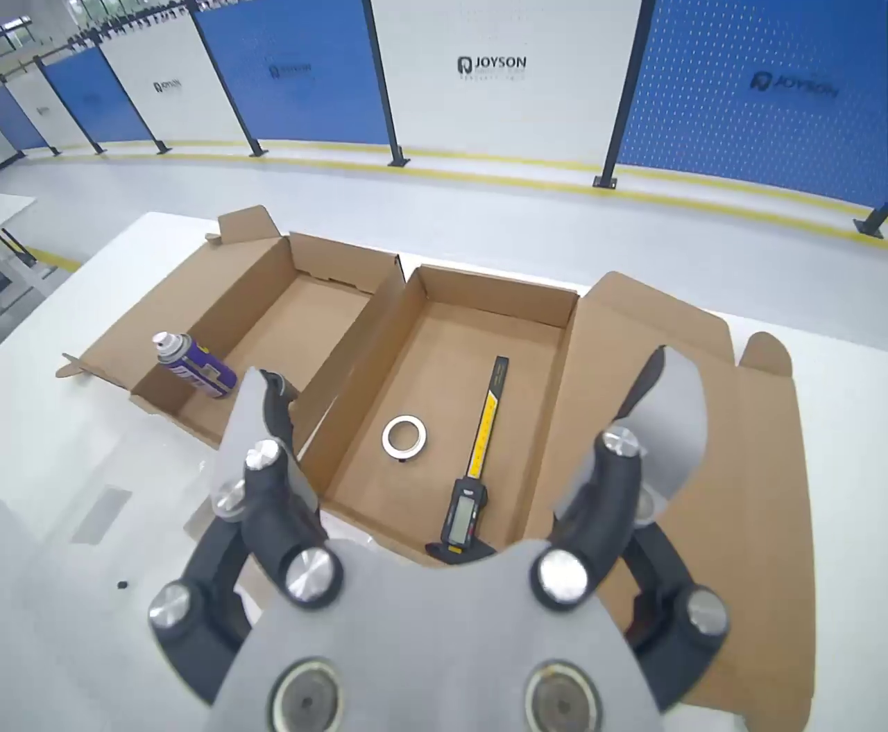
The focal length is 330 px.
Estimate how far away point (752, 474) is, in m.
0.311
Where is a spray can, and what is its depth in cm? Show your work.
Position in the image: (180, 351)
Edge pixels: (182, 378), (202, 348)
Span in the image = √((202 − 182)² + (378 − 348)²) = 36 px
Actual span ≈ 4.3 cm
Distance = focal length × actual span ÷ span in the image = 330 × 4.3 ÷ 36 = 39.4 cm
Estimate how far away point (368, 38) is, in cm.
190.5
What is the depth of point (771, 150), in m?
1.601
